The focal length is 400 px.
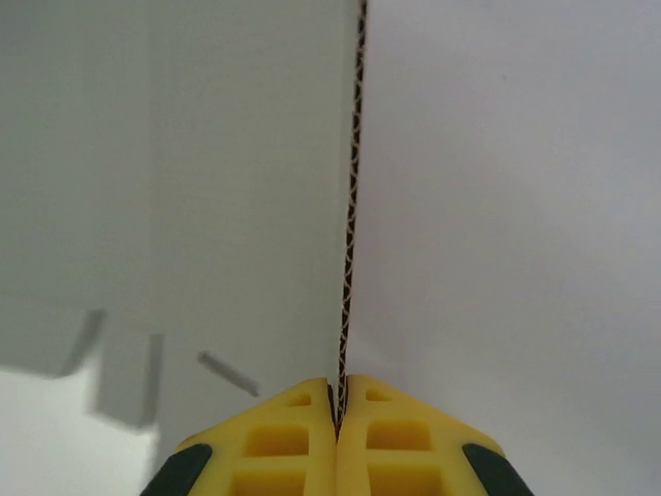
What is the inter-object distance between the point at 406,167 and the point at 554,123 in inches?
2.85

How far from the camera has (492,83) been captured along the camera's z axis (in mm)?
198

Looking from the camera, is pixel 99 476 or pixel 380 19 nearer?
pixel 99 476

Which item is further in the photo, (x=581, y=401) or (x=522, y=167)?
(x=522, y=167)

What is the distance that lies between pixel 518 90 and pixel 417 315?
121 mm

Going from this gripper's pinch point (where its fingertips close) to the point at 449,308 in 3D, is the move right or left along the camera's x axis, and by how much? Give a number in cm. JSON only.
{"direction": "right", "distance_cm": 5.1}

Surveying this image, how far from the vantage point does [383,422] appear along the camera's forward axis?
0.234 feet

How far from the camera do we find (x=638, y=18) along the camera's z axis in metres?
0.195

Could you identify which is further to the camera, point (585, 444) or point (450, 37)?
point (450, 37)

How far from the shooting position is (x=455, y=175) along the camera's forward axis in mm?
191

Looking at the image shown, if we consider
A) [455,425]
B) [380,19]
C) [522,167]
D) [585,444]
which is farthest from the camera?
[380,19]

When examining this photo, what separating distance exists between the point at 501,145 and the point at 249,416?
171 millimetres

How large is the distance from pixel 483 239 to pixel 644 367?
0.266ft

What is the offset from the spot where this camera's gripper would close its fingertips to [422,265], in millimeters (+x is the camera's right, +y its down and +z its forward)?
(40, -28, 90)

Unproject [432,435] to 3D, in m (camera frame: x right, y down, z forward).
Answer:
(0.016, 0.031, 0.066)

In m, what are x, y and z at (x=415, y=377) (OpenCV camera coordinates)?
(0.036, 0.056, 0.174)

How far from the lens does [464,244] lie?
183mm

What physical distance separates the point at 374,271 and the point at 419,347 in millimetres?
39

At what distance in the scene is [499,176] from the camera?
18.8cm

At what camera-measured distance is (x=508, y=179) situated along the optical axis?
0.187 m

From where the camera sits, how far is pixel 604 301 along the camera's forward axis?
0.170m

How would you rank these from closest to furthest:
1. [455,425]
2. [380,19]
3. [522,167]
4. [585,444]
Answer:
1. [455,425]
2. [585,444]
3. [522,167]
4. [380,19]

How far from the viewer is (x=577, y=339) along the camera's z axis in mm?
168

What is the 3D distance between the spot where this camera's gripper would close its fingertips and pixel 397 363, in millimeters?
88

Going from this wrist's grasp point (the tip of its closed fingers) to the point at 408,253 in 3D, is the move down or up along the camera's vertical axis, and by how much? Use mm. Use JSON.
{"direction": "up", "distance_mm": 33}

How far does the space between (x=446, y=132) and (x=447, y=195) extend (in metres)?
0.032

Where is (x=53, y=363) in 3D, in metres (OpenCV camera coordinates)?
(-0.130, 0.054, 0.186)
